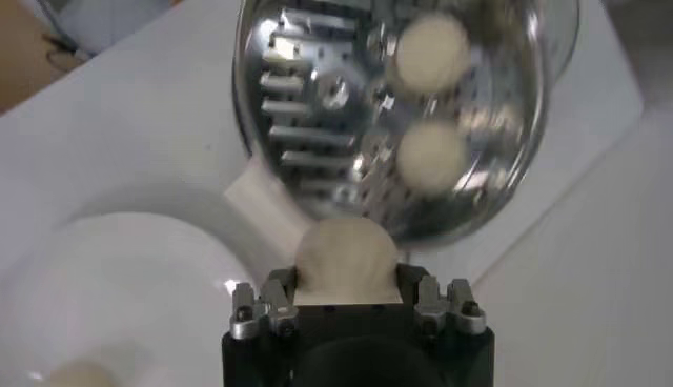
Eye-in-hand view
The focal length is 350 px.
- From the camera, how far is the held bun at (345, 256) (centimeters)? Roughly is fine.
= 23
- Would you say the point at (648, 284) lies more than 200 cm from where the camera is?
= no
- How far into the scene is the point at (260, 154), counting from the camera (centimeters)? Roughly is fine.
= 28
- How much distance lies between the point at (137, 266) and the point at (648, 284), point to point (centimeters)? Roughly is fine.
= 97
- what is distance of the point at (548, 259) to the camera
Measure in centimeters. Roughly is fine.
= 65
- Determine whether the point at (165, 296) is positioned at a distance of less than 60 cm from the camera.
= yes
